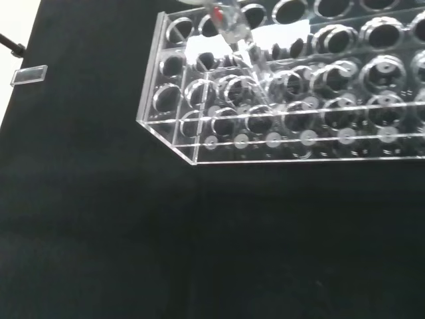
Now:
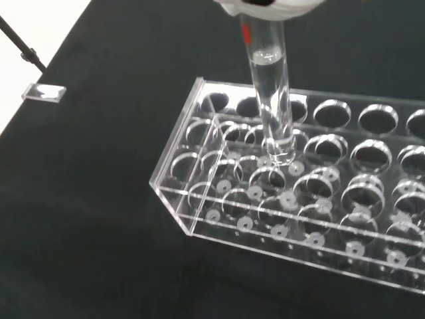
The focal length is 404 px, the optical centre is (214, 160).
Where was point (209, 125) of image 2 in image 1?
[182, 54]
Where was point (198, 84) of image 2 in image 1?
[161, 19]
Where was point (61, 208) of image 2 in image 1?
[74, 174]
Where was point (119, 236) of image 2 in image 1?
[132, 183]
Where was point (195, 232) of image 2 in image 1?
[199, 160]
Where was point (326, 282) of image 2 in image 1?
[327, 170]
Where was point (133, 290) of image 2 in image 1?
[157, 226]
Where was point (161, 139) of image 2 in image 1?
hidden
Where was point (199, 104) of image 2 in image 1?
[166, 36]
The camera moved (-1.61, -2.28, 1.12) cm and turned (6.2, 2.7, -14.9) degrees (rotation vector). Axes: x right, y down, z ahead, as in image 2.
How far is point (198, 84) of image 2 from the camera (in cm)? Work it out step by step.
In image 1: (161, 19)
Lens distortion: small
With the camera's turn undone = (161, 19) rotated by (-6.2, -2.7, 14.9) degrees = (175, 54)
Disparity in y = 54 − 84 = -30 px
Pixels from centre = 54 − 160 = -106 px
Depth = (focal length × move down − pixels from centre × move ahead) / disparity = (404 × (-2.28) − (-106) × 1.12) / (-30) = (-921.12 − (-118.72)) / (-30) = -802.4 / (-30) = 26.7 cm
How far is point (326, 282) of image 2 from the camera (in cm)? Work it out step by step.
In image 1: (327, 170)
Lens distortion: small
With the camera's turn undone = (327, 170) rotated by (-6.2, -2.7, 14.9) degrees = (296, 240)
Disparity in y = 240 − 282 = -42 px
Pixels from centre = 240 − 160 = 80 px
Depth = (focal length × move down − pixels from centre × move ahead) / disparity = (404 × (-2.28) − 80 × 1.12) / (-42) = (-921.12 − 89.6) / (-42) = -1010.72 / (-42) = 24.1 cm
